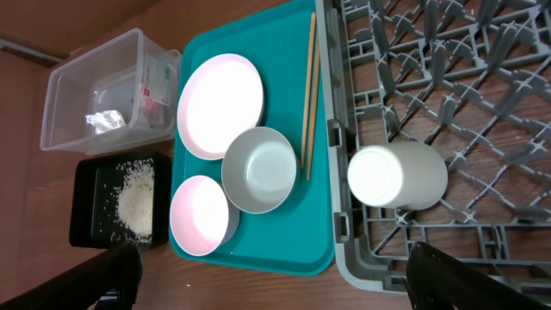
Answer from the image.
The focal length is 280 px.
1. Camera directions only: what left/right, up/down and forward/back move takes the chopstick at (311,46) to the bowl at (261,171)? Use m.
left 0.076, then down 0.189, then forward 0.011
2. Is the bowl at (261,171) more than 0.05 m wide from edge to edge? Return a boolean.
True
